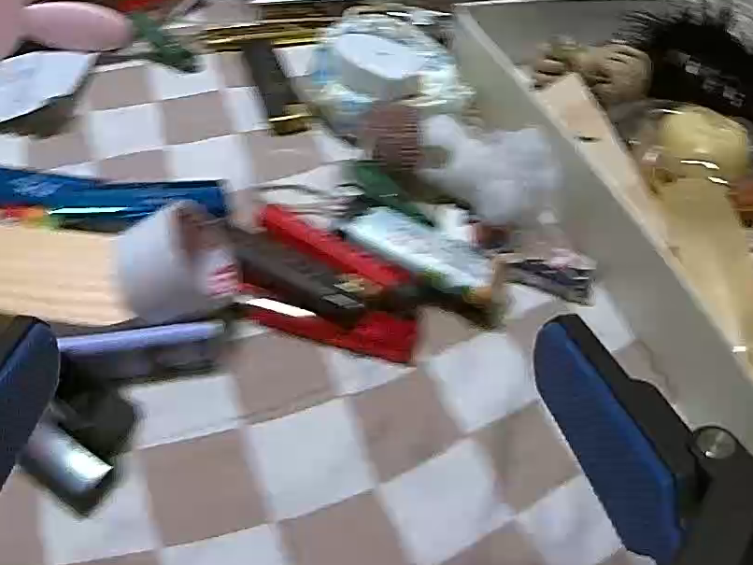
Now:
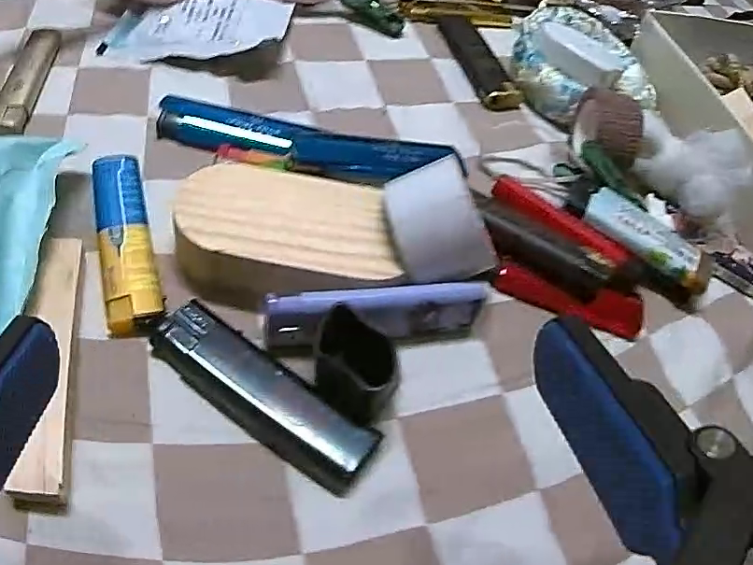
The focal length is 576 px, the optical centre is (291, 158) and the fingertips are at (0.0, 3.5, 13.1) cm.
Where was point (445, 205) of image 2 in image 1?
[155, 253]
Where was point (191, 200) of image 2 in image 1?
out of view
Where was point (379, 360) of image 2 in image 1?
[87, 402]
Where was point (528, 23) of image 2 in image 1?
[325, 38]
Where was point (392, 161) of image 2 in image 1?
[151, 205]
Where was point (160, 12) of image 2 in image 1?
out of view
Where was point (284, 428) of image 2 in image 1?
[31, 459]
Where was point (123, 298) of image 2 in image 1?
out of view
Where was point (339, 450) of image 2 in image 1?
[73, 480]
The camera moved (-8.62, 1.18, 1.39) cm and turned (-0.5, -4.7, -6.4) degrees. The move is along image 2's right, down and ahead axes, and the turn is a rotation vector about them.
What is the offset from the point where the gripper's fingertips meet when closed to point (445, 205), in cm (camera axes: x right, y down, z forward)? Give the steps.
Match in image 1: (155, 253)
Lens distortion: small
Without the rotation = (155, 253) rotated by (0.5, 4.7, 6.4) degrees = (195, 233)
Parallax in x = 195 - 445 = -250 px
Pixels from centre = 195 - 291 = -96 px
Depth = (focal length * move right - pixels from centre * move ahead) / parallax = (576 * (-8.62) - (-96) * 1.39) / (-250) = (-4965.12 - (-133.44)) / (-250) = -4831.68 / (-250) = 19.3 cm
Right of the camera = (x - centre x) * depth / focal length = (445 - 291) * 19.3 / 576 = 5.2 cm
Down from the camera = (y - centre y) * depth / focal length = (205 - 158) * 19.3 / 576 = 1.6 cm
Offset = (right, down, depth) - fingertips = (5.2, 1.6, 19.3) - (0.0, 3.5, 13.1) = (5.2, -1.9, 6.2) cm
Between the fingers? no
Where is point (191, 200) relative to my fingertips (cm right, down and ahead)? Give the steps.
Match in image 1: out of view, so can't triangulate
Depth by eye: about 20.4 cm
Right of the camera = (x - centre x) * depth / focal length = (191 - 291) * 20.4 / 576 = -3.5 cm
Down from the camera = (y - centre y) * depth / focal length = (200 - 158) * 20.4 / 576 = 1.5 cm
Offset = (right, down, depth) - fingertips = (-3.5, 1.5, 20.4) - (0.0, 3.5, 13.1) = (-3.5, -2.0, 7.3) cm
Between the fingers? no
